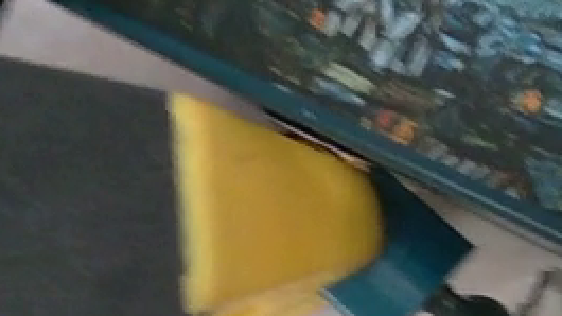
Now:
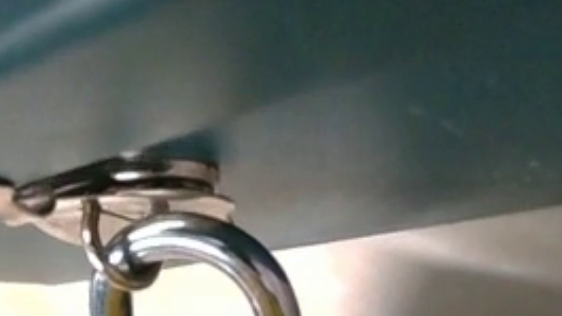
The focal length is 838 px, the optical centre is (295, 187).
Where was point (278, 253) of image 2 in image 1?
hidden
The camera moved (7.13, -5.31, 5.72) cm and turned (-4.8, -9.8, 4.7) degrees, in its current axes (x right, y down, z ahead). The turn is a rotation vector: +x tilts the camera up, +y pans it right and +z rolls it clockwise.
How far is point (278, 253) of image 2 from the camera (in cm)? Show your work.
Match in image 1: hidden, so can't triangulate
Estimated depth ≈ 12.4 cm
